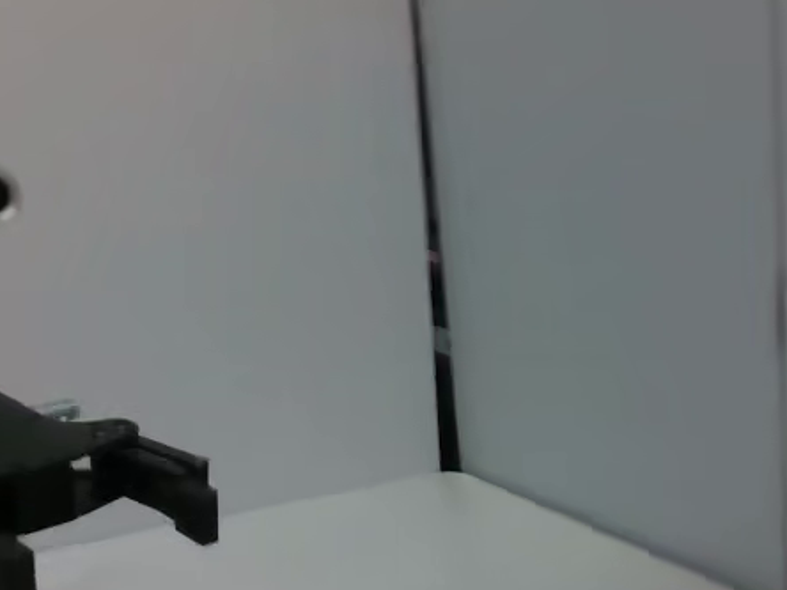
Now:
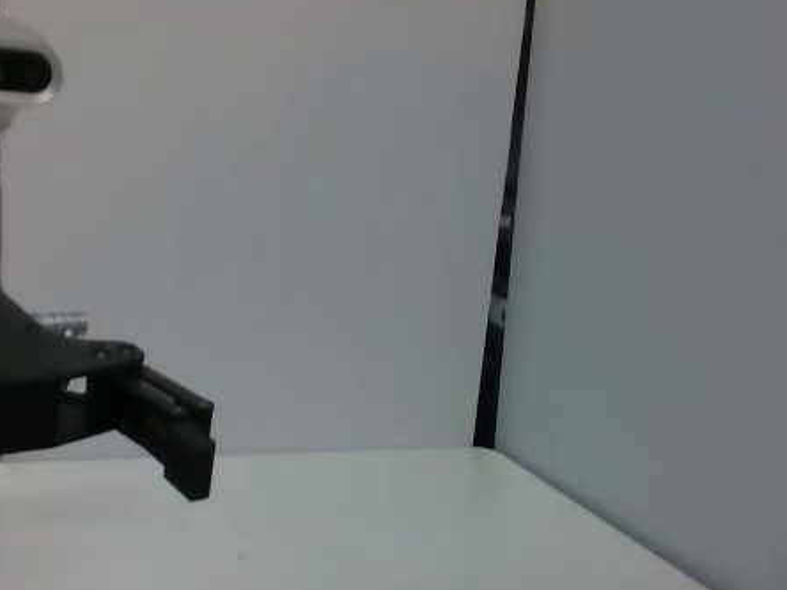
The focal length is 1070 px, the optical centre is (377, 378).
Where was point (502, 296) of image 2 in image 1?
[443, 327]
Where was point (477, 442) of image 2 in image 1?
[444, 467]
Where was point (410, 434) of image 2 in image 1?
[380, 470]
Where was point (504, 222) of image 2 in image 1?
[432, 257]
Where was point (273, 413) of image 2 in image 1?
[248, 472]
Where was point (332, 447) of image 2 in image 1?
[308, 494]
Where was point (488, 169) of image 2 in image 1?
[410, 211]
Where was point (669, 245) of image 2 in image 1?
[584, 255]
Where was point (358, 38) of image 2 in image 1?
[270, 111]
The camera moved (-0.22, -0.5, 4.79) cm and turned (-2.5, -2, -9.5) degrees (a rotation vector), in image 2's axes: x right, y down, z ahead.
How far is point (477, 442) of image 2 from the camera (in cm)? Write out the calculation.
Match in image 1: (444, 467)
Lens distortion: small
Without the rotation = (444, 467) rotated by (2.5, 2, 9.5) degrees = (469, 433)
Shift in y = 433 - 442 = -9 px, too small to triangulate
Estimated depth: about 97.3 cm
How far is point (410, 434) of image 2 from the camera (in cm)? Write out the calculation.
Match in image 1: (380, 470)
Lens distortion: small
Without the rotation = (380, 470) rotated by (2.5, 2, 9.5) degrees = (406, 426)
Shift in y = 426 - 434 = -8 px, too small to triangulate
Estimated depth: about 94.0 cm
